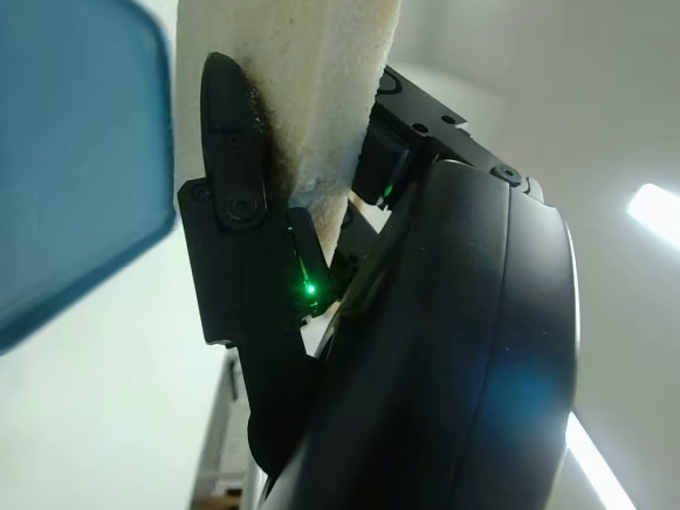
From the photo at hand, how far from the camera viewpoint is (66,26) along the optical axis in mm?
164

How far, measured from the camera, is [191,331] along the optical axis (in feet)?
1.310

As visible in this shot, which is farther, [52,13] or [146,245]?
[146,245]

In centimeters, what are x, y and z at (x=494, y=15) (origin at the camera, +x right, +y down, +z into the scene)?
(155.5, -241.1, 349.7)

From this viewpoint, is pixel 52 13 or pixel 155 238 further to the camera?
pixel 155 238

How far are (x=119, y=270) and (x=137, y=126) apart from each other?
107 millimetres

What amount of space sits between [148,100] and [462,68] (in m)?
4.419

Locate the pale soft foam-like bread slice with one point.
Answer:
(290,97)

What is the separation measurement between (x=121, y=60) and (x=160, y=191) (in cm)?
10.8

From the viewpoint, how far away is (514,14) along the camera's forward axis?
332.7 cm

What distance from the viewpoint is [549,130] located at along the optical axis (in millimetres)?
3227

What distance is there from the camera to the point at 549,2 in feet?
9.958

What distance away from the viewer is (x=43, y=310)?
189mm

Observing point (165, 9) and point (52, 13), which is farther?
point (165, 9)

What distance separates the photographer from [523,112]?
11.156ft

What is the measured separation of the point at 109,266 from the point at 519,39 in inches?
163.74

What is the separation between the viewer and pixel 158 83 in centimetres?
26.9

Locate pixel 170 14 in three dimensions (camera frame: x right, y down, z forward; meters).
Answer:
(-0.139, -0.198, 0.274)
